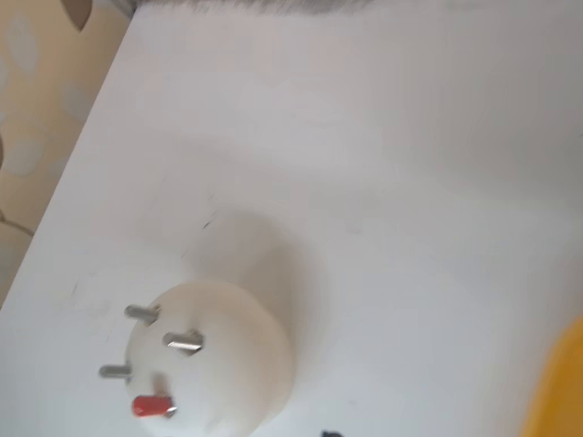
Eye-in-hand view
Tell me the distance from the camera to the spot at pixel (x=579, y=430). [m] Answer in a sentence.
The depth of the spot at pixel (x=579, y=430) is 0.24 meters.
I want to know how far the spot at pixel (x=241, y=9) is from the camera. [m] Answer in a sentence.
Looking through the camera, the spot at pixel (x=241, y=9) is about 0.49 meters away.
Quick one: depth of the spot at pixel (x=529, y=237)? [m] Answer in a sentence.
The depth of the spot at pixel (x=529, y=237) is 0.28 meters.
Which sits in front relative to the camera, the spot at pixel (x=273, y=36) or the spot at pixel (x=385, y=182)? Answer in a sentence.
Of the spot at pixel (x=385, y=182) and the spot at pixel (x=273, y=36), the one nearer the lens is the spot at pixel (x=385, y=182).
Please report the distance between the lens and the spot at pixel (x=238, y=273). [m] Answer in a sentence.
Measured from the camera, the spot at pixel (x=238, y=273) is 0.37 meters away.
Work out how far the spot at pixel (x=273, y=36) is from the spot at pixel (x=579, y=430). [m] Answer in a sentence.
Between the spot at pixel (x=273, y=36) and the spot at pixel (x=579, y=430), the distance is 0.42 meters.
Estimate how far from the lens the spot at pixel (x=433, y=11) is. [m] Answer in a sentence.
Relative to the camera, the spot at pixel (x=433, y=11) sits at a depth of 0.37 meters.
